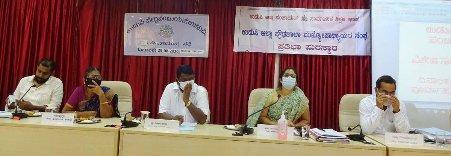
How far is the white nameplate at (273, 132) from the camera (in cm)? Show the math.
Endpoints: (256, 129), (293, 133)
True size ≈ 23.4 cm
Size in pixels = √((293 - 256)² + (133 - 129)²) = 37 px
Focal length ≈ 270 px
Distance = focal length · true size / size in pixels = 270 · 23.4 / 37 = 170.8 cm
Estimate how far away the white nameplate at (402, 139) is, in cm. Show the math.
Endpoints: (384, 138), (424, 140)
True size ≈ 23.3 cm
Size in pixels = √((424 - 384)² + (140 - 138)²) = 40 px
Distance = focal length · true size / size in pixels = 270 · 23.3 / 40 = 157.3 cm
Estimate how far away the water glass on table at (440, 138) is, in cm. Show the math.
Endpoints: (440, 129), (440, 146)
True size ≈ 10.5 cm
Size in pixels = 146 - 129 = 17 px
Distance = focal length · true size / size in pixels = 270 · 10.5 / 17 = 166.8 cm
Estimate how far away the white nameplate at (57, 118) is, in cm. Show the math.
Endpoints: (41, 118), (74, 118)
True size ≈ 22.1 cm
Size in pixels = 74 - 41 = 33 px
Distance = focal length · true size / size in pixels = 270 · 22.1 / 33 = 180.8 cm
